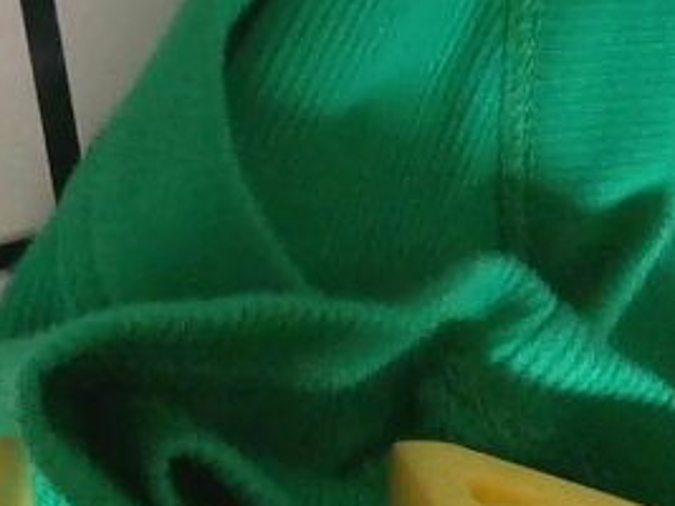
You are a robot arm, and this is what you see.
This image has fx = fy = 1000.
Q: What is the depth value of pixel 635,3?
(a) 12.2 centimetres
(b) 22.8 centimetres
(c) 6.5 centimetres
A: (a)
Q: What is the depth value of pixel 3,218?
(a) 5.7 centimetres
(b) 11.1 centimetres
A: (b)
Q: What is the depth value of pixel 587,271?
(a) 27.0 centimetres
(b) 13.0 centimetres
(c) 9.0 centimetres
(d) 18.7 centimetres
A: (b)
Q: What is the depth value of pixel 87,198?
(a) 9.5 centimetres
(b) 4.4 centimetres
(c) 1.0 centimetres
(d) 2.1 centimetres
A: (a)
Q: What is the depth value of pixel 643,180?
(a) 44.9 centimetres
(b) 24.0 centimetres
(c) 12.9 centimetres
A: (c)
